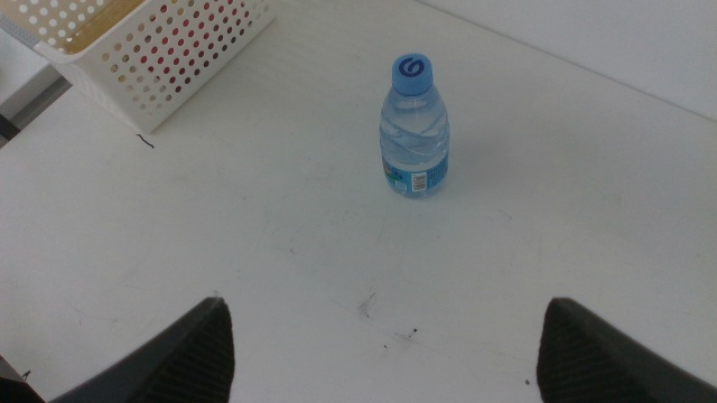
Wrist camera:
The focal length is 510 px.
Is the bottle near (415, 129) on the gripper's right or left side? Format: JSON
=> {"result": "right"}
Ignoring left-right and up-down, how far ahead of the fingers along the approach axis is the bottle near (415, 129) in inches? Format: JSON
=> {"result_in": 12.8}
